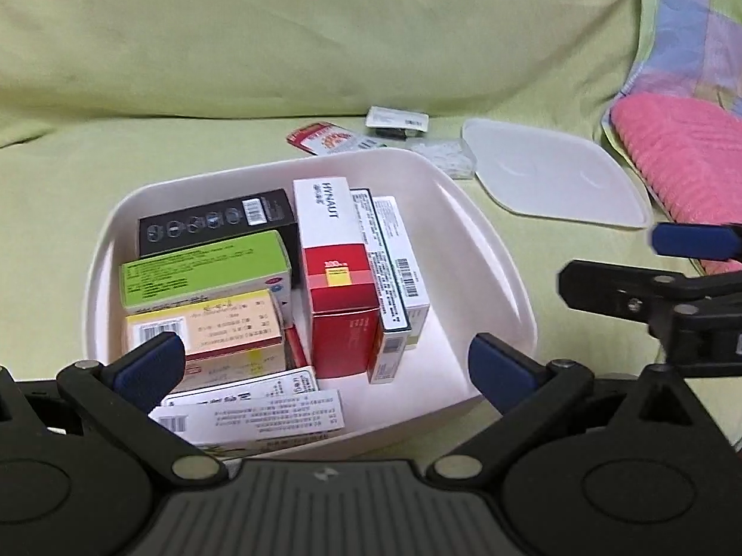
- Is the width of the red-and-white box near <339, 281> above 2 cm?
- Yes
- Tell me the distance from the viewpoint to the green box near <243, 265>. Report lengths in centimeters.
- The camera is 30.4 cm from the green box near <243, 265>.
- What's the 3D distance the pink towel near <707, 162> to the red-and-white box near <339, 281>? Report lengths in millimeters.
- That's roughly 609 mm.
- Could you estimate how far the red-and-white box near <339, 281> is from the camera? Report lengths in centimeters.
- About 29.1 cm.
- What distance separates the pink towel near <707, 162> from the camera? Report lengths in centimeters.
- Around 48.5 cm.
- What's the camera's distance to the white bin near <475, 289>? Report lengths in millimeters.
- Roughly 326 mm from the viewpoint.
